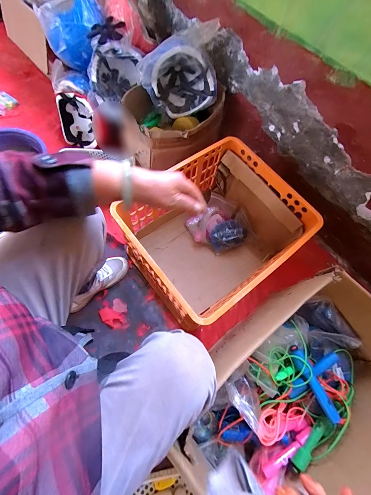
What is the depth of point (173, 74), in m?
0.744
